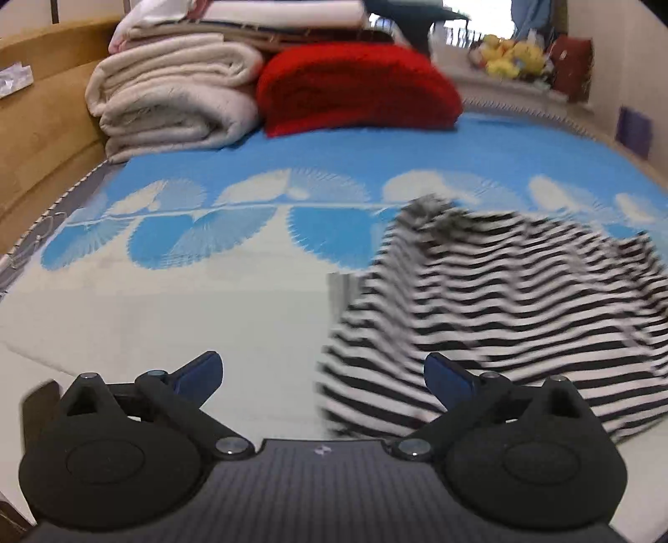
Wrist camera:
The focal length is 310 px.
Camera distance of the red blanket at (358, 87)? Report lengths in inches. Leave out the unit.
27.8
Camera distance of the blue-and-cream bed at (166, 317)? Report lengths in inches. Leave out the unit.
13.6
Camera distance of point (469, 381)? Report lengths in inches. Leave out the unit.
3.8
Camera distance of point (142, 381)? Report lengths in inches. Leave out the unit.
3.3
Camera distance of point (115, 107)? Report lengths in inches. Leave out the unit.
27.8
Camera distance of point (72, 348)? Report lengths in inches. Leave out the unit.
12.3
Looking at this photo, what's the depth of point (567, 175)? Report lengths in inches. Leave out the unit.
23.0
